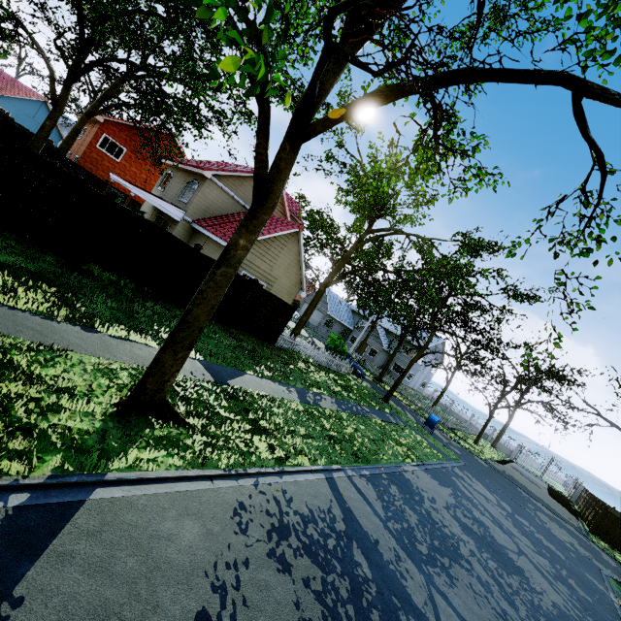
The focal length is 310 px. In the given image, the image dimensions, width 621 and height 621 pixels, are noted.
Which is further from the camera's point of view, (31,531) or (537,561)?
(537,561)

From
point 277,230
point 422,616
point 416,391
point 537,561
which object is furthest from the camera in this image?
point 416,391

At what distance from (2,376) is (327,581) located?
5206 mm

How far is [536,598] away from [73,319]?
41.9ft

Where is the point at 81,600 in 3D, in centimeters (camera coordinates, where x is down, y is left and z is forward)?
(245, 193, 262)

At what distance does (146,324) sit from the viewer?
851cm

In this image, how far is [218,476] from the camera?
16.6ft

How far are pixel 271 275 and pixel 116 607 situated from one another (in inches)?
677

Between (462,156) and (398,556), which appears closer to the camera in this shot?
(398,556)

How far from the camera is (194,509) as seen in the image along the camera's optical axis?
4.16 meters

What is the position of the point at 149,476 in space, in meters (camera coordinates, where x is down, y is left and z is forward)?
(2.24, 2.16, 4.17)

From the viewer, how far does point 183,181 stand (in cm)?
2142

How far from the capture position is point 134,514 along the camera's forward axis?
3605 mm

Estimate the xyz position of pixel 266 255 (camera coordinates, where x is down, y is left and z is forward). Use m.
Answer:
(-3.26, 2.62, 18.44)

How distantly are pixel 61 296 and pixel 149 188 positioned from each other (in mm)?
29196

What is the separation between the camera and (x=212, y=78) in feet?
6.63

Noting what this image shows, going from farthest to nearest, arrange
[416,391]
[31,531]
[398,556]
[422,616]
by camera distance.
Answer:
[416,391] → [398,556] → [422,616] → [31,531]

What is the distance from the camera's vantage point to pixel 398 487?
9.16 metres

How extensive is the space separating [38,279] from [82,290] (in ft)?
3.04

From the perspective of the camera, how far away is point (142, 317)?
8.98 metres

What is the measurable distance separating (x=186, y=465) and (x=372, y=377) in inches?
1191

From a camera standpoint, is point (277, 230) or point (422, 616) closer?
point (422, 616)

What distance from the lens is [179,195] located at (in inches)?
827
